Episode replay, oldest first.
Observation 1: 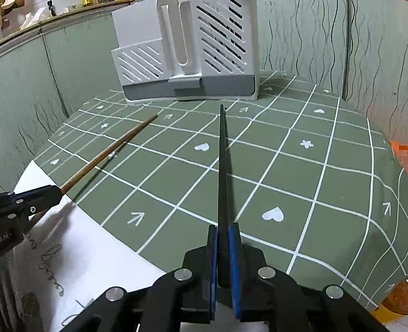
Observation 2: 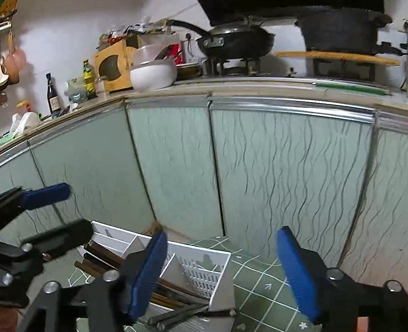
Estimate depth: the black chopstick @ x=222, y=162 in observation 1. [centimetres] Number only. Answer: 19.4
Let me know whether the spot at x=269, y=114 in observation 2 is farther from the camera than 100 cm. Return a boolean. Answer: False
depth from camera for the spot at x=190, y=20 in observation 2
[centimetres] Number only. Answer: 114.1
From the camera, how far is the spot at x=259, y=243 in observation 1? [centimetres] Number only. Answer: 13.3
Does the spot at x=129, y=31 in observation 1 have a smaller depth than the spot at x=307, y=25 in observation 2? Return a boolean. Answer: True
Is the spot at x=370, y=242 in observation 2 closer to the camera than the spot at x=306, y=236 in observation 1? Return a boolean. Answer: False
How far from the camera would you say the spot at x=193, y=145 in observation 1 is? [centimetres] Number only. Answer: 23.3
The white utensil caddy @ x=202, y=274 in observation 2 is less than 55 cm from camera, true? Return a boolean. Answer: True
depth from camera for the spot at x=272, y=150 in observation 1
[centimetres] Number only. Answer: 20.8
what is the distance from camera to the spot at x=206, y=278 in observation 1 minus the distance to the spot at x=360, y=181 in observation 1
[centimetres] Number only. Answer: -7.7
